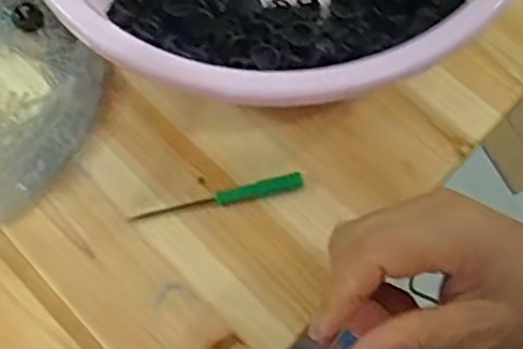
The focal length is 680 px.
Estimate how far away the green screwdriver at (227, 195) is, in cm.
38.3
